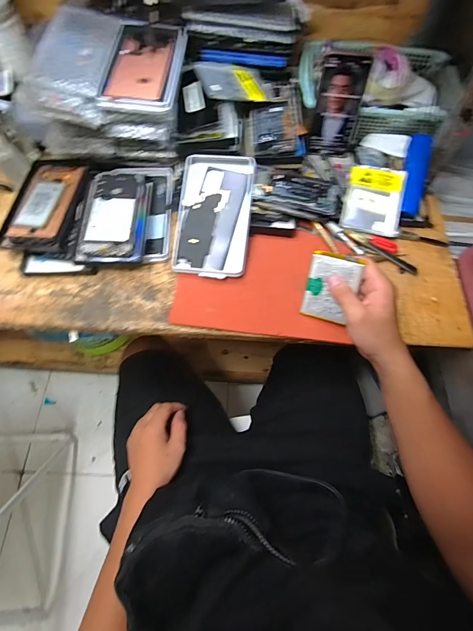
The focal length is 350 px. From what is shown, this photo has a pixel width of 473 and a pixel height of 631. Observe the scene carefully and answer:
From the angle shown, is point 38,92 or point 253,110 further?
point 253,110

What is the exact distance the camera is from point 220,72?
21.09 inches

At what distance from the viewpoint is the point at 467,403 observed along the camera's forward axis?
55.2cm

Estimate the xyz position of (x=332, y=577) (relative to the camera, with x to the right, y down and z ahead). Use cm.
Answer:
(8.2, 22.4, 29.7)

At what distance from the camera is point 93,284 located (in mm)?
498

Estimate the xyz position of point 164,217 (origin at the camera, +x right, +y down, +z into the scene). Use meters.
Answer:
(-0.111, -0.152, 0.537)

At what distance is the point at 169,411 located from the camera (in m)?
0.54

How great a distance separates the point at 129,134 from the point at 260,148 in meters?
0.20

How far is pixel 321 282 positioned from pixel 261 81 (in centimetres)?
40.0

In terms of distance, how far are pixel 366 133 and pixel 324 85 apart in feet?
0.41

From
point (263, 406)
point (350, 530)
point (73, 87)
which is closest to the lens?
point (350, 530)

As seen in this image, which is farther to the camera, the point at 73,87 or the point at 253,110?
the point at 253,110

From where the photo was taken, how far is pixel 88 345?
0.92m

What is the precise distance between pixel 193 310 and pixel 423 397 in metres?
0.30

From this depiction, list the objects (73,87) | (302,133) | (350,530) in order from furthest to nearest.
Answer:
(302,133) > (73,87) > (350,530)

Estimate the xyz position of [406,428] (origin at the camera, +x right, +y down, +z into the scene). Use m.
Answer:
(0.202, 0.135, 0.413)

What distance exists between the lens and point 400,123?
581 mm

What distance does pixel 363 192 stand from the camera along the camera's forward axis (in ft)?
1.78

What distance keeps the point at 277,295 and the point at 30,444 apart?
0.96 m

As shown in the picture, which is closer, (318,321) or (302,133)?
(318,321)

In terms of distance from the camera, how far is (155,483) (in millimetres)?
481

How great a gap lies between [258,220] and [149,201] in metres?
0.18

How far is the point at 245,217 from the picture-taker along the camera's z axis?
505mm
